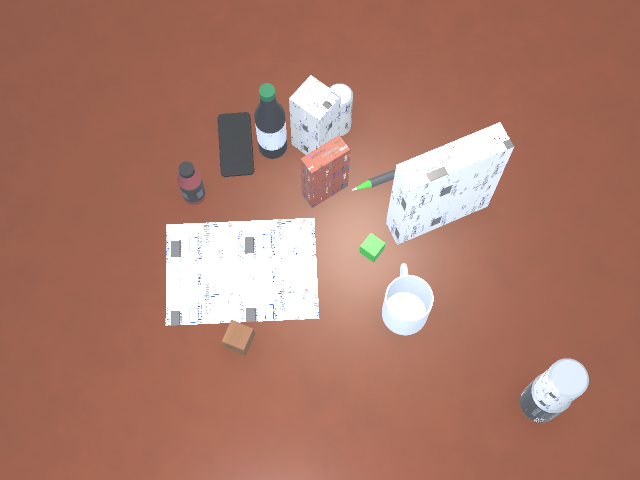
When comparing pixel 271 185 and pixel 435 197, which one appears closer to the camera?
pixel 435 197

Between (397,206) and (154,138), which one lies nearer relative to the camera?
(397,206)

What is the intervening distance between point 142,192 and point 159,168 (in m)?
0.06

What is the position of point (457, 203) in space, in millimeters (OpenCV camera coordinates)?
(263, -70, 1778)

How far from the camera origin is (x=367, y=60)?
200.1cm

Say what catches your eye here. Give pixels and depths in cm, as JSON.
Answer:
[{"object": "box", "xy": [447, 182], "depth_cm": 164.4}, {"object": "can", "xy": [561, 384], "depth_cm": 152.3}]

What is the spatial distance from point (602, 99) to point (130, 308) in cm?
107.0

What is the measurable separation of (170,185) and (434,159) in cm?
57.9

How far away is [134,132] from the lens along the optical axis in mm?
1941

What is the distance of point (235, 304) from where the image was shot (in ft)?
5.94

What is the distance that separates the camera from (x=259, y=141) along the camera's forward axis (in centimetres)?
187.1

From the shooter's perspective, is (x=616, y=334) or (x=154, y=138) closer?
(x=616, y=334)

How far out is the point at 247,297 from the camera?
181.6 centimetres

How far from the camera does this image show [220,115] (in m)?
1.95

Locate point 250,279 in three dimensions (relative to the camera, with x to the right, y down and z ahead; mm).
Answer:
(-137, 78, 1829)

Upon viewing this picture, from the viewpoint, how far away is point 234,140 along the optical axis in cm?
192.5

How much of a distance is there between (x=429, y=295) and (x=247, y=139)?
51.0cm

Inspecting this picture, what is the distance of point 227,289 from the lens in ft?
5.98
